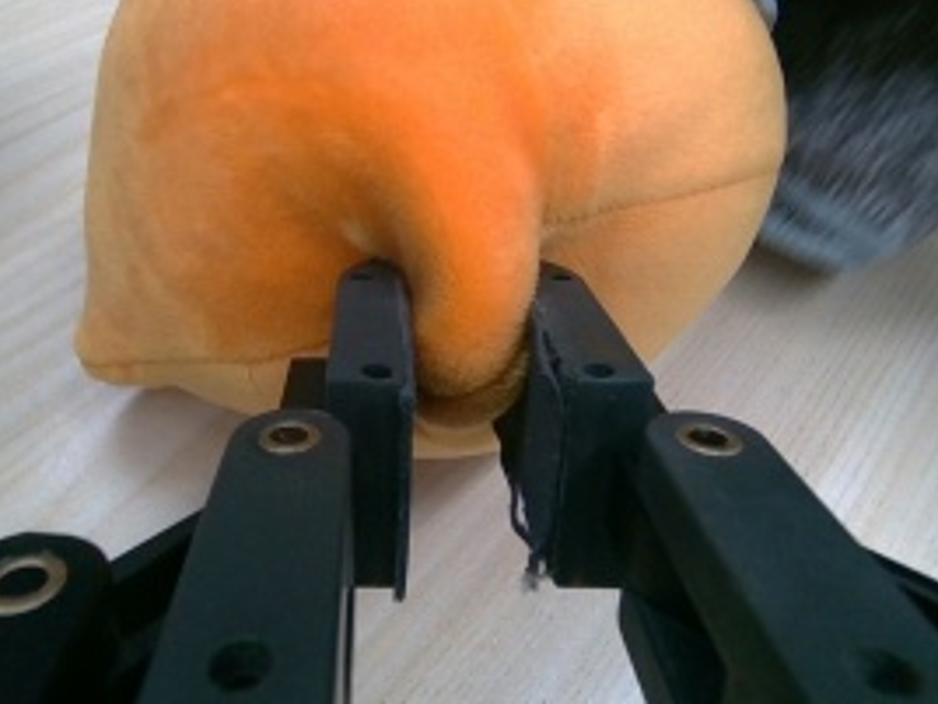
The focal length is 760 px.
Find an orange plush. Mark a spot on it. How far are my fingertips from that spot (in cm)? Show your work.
Where the fingertips would meet: at (453, 334), depth ~ 11.4 cm
Orange plush: at (442, 75), depth ~ 8.9 cm
Forward = object depth - fingertip depth = 8.9 - 11.4 = -2.5 cm
Right of the fingertips ~ -0.3 cm
Down from the fingertips ~ -3.2 cm
Distance = sqrt(forward**2 + right**2 + down**2) = sqrt((-2.5)**2 + (-0.3)**2 + (-3.2)**2) = 4.1 cm
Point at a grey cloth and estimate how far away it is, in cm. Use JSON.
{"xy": [911, 106], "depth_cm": 17.0}
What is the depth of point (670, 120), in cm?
9.7
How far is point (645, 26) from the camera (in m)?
0.097
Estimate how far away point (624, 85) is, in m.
0.094
